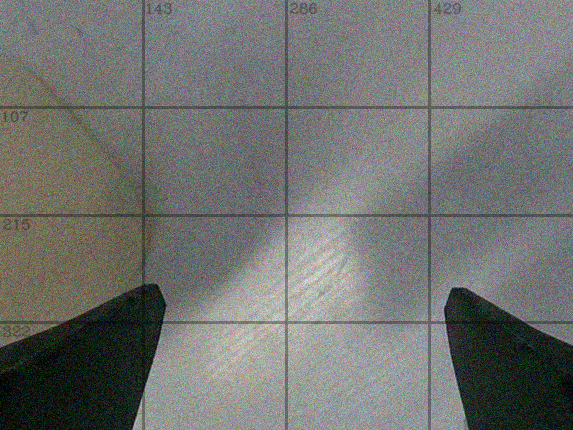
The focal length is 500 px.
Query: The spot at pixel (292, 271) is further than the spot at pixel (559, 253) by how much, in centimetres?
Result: about 4.7 cm
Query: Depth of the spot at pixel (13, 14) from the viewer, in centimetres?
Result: about 32.2 cm
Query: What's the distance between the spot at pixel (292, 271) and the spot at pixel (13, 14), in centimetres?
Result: about 23.9 cm
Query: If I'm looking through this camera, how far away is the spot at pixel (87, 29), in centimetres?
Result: about 30.2 cm
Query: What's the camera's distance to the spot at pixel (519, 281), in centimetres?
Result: about 21.8 cm
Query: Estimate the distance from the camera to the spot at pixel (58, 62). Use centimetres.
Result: about 31.1 cm
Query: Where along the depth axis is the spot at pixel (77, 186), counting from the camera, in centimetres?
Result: about 25.0 cm
